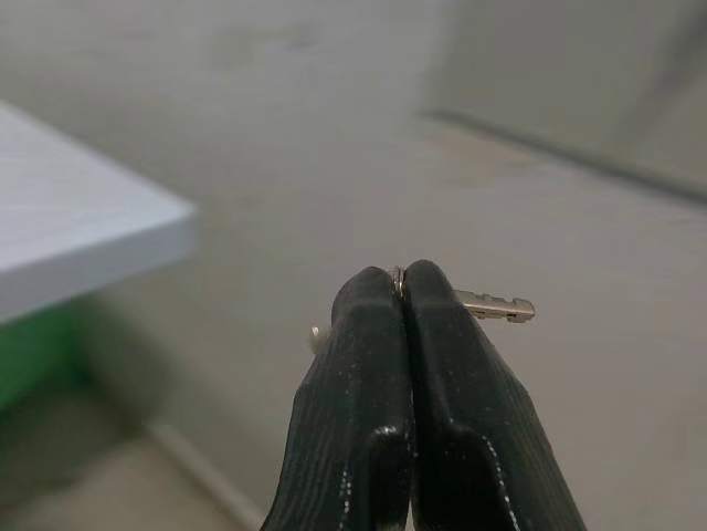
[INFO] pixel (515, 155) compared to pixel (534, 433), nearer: pixel (534, 433)
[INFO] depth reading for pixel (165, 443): 1.025 m
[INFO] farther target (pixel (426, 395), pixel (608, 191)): pixel (608, 191)
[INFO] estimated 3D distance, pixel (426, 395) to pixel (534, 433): 0.015 m
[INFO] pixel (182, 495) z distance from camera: 0.945 m
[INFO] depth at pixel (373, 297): 0.079 m
